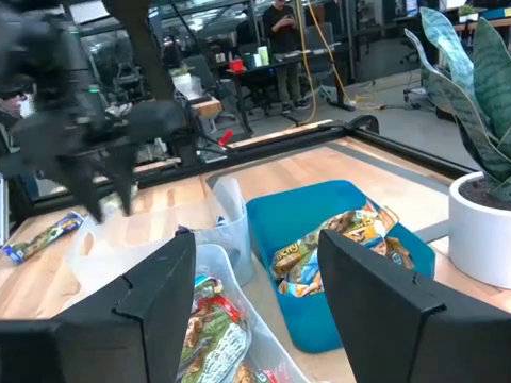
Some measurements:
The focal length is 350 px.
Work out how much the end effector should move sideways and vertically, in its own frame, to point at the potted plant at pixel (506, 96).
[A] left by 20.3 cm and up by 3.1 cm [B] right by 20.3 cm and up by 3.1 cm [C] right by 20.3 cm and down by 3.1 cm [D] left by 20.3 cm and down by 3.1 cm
B

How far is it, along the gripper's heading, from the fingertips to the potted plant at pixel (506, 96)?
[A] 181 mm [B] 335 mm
A

